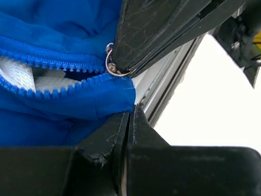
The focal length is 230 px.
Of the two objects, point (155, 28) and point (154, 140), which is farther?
point (155, 28)

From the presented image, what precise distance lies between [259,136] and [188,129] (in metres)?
0.146

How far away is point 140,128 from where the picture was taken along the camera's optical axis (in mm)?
102

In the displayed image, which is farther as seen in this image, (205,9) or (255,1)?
(255,1)

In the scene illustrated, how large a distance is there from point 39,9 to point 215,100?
0.751ft

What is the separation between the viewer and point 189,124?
26.1 centimetres

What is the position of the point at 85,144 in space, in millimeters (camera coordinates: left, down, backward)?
(16, 17, -86)

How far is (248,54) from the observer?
36.9 centimetres

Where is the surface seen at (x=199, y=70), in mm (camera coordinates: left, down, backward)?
(-89, -36, -295)

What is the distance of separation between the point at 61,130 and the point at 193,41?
0.220m

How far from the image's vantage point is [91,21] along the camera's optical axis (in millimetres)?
223

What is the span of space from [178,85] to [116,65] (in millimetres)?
160

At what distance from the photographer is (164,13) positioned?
0.388 feet

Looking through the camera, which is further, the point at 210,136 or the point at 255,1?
the point at 255,1

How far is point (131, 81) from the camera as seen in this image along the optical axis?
0.448 feet

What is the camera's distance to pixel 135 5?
0.127m

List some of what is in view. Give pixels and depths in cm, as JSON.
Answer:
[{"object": "open zipper teeth", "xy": [39, 62], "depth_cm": 14.1}]

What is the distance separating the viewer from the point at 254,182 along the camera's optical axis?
3.1cm
